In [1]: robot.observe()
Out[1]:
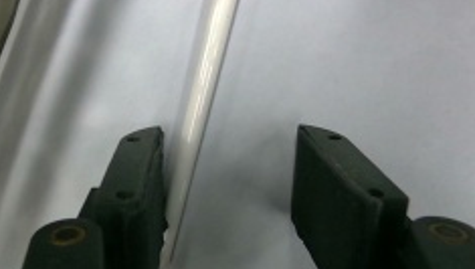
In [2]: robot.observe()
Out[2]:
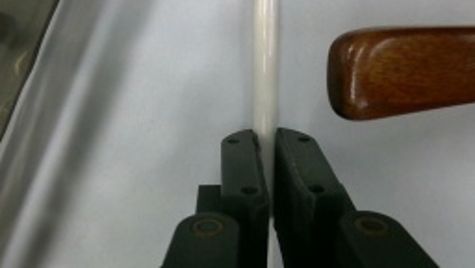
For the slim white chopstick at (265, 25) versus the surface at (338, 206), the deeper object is the slim white chopstick at (265, 25).
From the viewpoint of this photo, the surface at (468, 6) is 11 cm away.
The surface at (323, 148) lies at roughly 11 cm from the camera.
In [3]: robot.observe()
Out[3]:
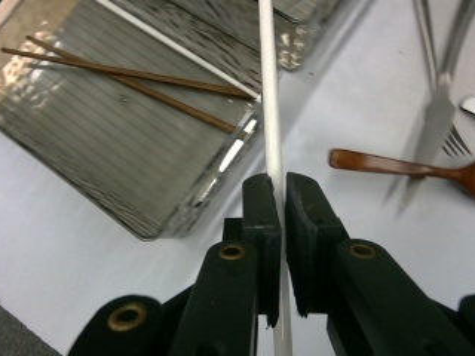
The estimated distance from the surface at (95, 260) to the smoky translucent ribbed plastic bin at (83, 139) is 11 cm.
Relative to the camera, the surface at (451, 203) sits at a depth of 27 cm.
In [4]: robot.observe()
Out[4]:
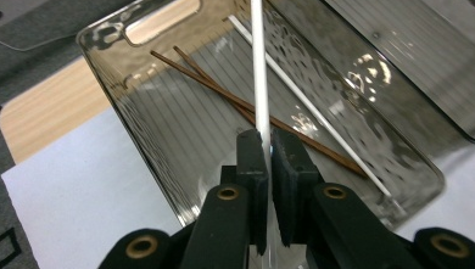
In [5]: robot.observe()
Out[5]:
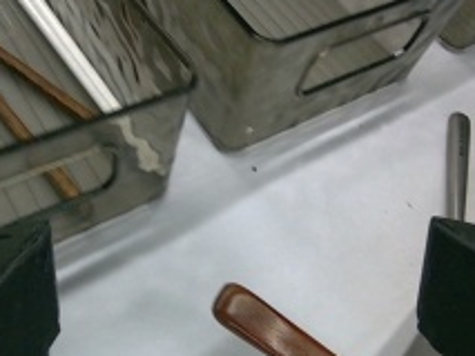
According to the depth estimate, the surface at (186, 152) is 25 cm from the camera.
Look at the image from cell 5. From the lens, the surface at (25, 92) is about 25 cm away.
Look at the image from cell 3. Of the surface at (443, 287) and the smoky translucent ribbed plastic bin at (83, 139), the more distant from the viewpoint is the smoky translucent ribbed plastic bin at (83, 139).
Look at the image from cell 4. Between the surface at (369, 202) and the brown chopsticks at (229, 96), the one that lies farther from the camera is the brown chopsticks at (229, 96).
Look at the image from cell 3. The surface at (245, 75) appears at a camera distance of 30 cm.
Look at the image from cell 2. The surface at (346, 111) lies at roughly 7 cm from the camera.
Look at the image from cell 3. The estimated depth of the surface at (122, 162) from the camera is 30 cm.
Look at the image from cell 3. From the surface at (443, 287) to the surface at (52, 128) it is 38 cm.
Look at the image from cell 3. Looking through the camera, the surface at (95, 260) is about 29 cm away.
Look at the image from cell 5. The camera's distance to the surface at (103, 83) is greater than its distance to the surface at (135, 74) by 3 cm.
